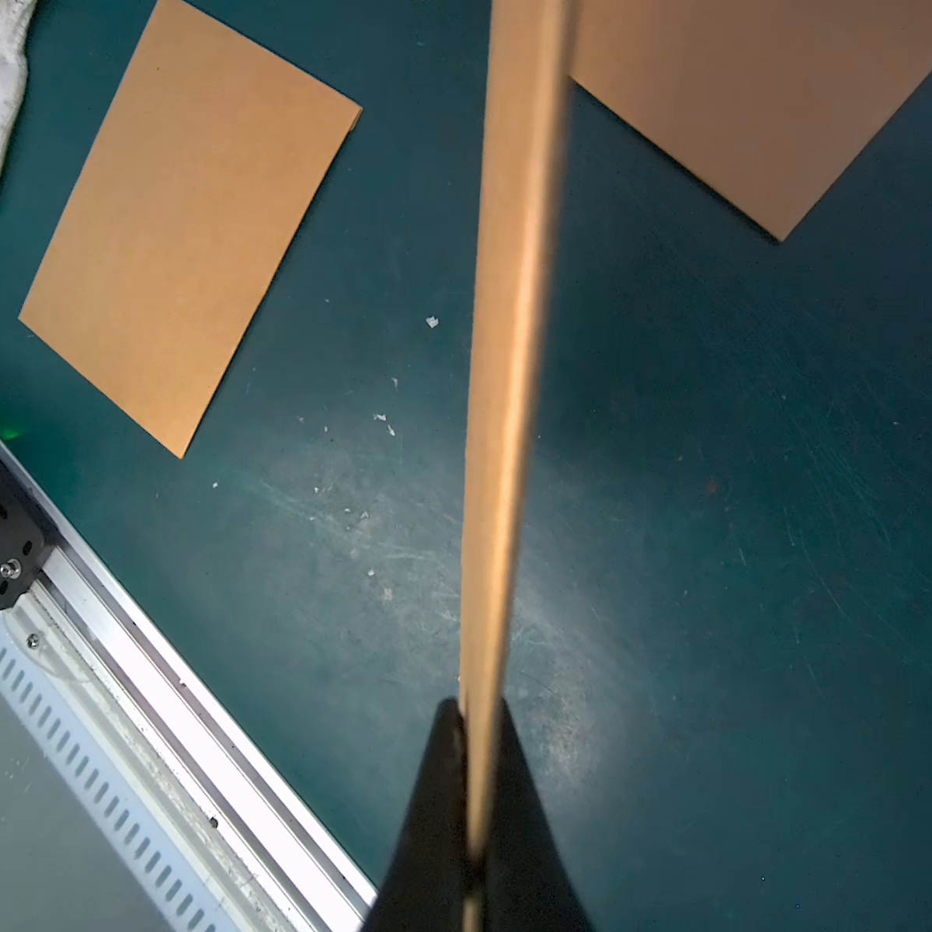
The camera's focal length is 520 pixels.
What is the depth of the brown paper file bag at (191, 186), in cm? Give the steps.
Actual span ≈ 23.6 cm
Edge pixels: (91, 381), (263, 49)
Span in the image = sqrt((263 - 91)^2 + (381 - 49)^2) = 374 px
Distance from the camera = focal length * actual span / span in the image = 520 * 23.6 / 374 = 32.8 cm
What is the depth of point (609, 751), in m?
0.273
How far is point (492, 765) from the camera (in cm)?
7.1
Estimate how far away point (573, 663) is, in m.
0.278
